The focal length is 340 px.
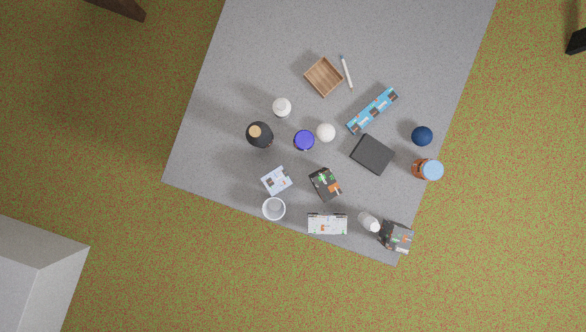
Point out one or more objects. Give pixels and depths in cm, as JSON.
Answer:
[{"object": "bottle", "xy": [257, 133], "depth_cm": 86.5}, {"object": "box", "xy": [326, 223], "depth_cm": 110.2}]

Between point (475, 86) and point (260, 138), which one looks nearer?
point (260, 138)

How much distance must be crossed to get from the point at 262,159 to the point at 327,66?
39.2 centimetres

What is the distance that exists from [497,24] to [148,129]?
6.331ft

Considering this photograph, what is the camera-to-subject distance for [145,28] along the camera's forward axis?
1742 millimetres

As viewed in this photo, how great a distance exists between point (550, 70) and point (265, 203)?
1.74 metres

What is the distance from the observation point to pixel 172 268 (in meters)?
1.79

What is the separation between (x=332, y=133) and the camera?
1110 mm

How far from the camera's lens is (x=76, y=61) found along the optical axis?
1740 mm

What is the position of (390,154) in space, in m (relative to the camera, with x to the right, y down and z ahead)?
(0.328, -0.039, 1.134)

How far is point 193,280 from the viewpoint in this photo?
1.79m

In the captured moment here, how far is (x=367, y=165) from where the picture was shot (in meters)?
1.13

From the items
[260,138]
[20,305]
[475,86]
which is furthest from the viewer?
[475,86]

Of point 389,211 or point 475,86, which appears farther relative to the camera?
point 475,86

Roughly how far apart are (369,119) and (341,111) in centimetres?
10.2

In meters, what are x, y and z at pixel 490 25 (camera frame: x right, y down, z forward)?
(1.050, -0.742, 1.779)

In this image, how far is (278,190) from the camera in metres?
1.04

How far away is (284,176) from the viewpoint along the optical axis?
3.403 feet
